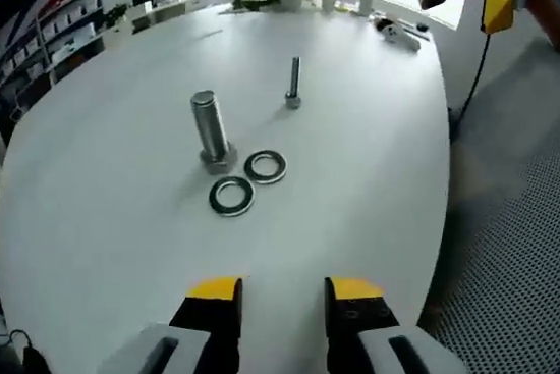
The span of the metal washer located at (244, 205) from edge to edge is 0.04 m.
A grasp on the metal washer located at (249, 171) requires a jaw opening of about 0.03 m.
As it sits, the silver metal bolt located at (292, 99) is 0.06 m tall.
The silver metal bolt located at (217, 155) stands 0.07 m high.
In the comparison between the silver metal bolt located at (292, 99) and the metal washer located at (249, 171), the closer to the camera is the metal washer.
